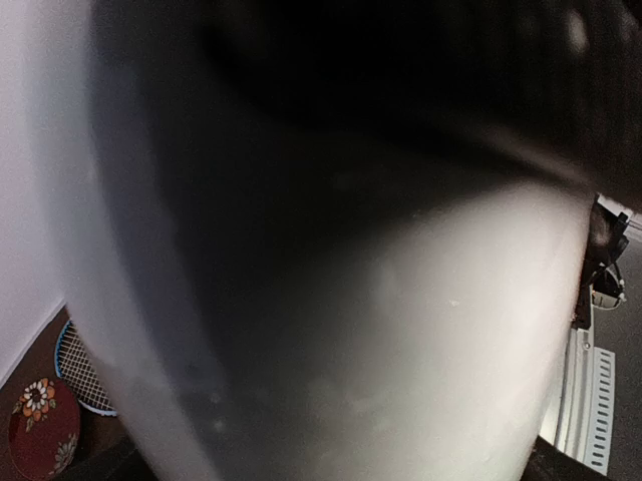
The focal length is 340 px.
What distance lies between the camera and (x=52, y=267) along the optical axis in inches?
17.85

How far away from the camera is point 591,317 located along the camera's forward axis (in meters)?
0.383

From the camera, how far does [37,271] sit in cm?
42.7

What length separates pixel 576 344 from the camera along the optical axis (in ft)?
1.189

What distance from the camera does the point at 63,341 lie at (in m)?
0.408

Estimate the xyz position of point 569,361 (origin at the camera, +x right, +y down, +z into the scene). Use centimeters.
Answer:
(31.4, 14.5, 34.9)

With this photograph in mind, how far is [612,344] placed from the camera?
1.147ft

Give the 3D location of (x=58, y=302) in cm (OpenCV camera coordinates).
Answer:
(-49.3, 9.4, 47.4)

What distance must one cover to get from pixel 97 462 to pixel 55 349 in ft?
1.720

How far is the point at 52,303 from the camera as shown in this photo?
463 millimetres

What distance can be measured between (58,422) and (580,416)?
2.225ft

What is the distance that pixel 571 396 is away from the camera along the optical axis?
1.043 feet

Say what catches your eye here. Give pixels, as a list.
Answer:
- red dish [40,432]

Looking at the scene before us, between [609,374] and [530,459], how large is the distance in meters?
0.438

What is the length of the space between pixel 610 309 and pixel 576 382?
5.89 inches
